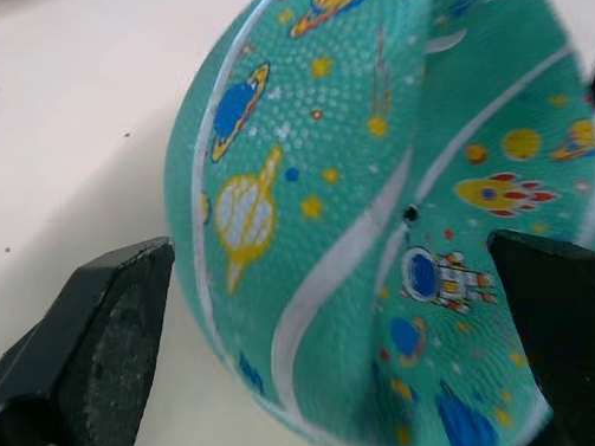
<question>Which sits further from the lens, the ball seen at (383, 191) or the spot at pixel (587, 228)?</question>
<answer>The spot at pixel (587, 228), by depth.</answer>
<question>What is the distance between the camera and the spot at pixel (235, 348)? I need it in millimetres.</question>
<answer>It's about 96 mm away.</answer>
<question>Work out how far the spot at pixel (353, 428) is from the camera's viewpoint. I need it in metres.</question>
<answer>Roughly 0.097 m.</answer>
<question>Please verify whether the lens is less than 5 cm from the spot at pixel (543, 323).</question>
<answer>No.</answer>
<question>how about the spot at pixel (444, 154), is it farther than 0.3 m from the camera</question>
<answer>No.</answer>
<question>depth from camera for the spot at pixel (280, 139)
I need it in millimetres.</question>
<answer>Depth: 95 mm.</answer>
